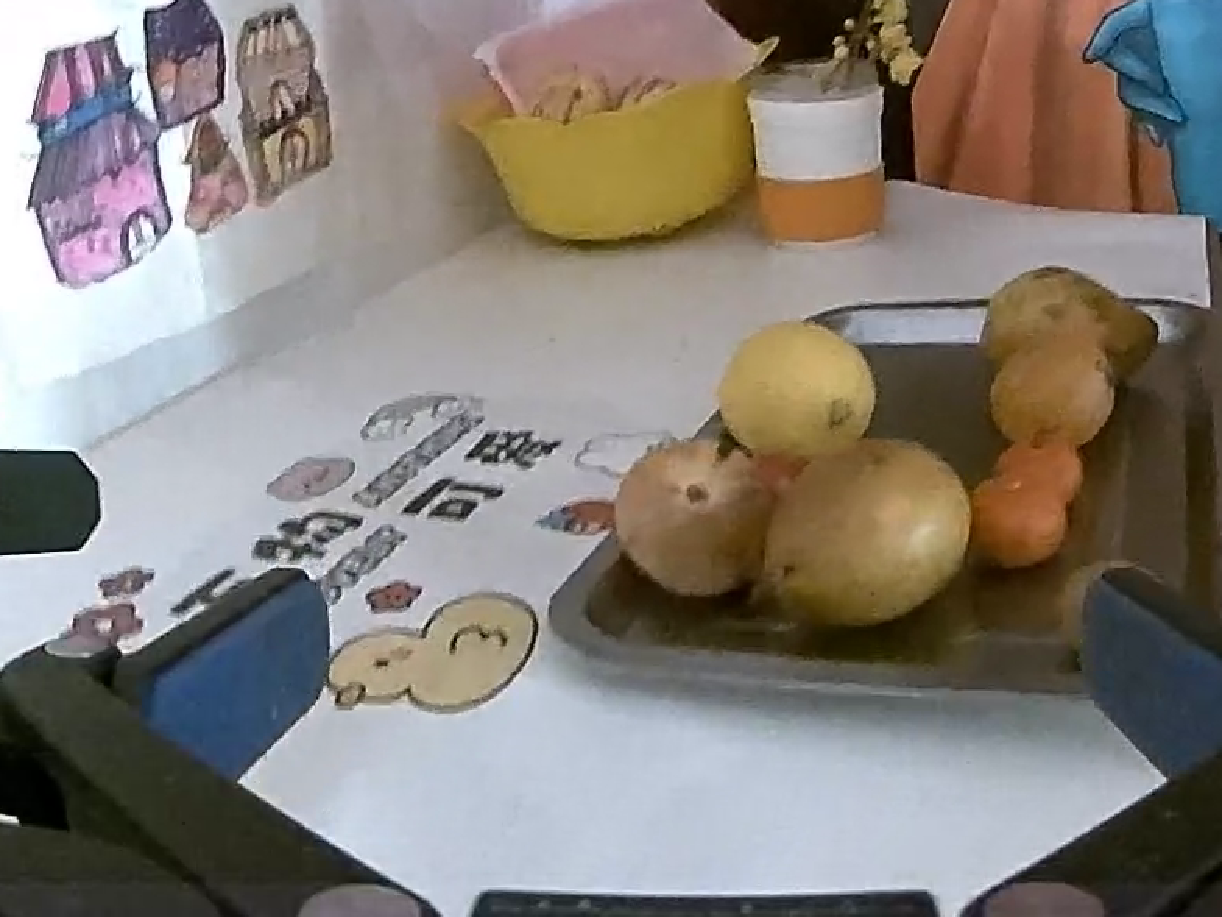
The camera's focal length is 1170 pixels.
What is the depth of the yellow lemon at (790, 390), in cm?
44.2
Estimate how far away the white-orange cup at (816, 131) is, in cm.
72.2
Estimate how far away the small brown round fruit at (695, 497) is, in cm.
36.5
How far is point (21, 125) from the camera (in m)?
0.46
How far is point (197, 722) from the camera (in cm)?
9.4
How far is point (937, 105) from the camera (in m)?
1.04
